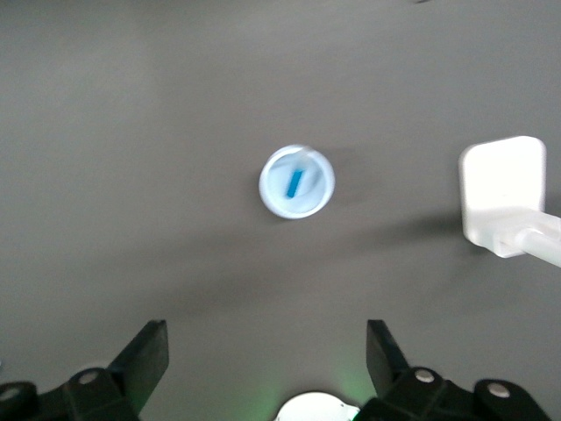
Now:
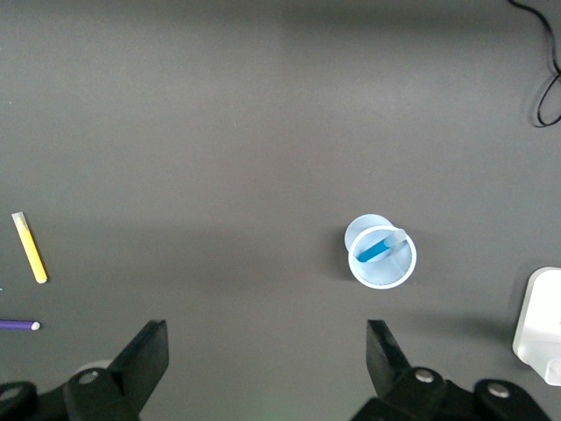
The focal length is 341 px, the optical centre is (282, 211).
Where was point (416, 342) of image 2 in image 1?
[373, 260]
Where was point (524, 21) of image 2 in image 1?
out of view
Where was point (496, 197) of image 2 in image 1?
[401, 89]
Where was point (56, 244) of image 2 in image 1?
out of view
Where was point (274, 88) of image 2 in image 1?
[136, 46]
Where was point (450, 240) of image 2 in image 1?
[371, 148]
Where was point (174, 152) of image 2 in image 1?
[61, 148]
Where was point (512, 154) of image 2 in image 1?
[402, 39]
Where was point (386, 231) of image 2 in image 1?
[297, 158]
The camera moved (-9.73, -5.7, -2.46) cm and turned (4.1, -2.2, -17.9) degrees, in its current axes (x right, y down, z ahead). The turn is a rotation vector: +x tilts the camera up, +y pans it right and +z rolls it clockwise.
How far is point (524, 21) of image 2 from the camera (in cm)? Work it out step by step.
In image 1: out of view, so can't triangulate
Estimated depth ~ 47.1 cm
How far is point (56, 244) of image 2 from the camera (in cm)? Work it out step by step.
In image 1: out of view, so can't triangulate
Estimated depth ~ 59.4 cm
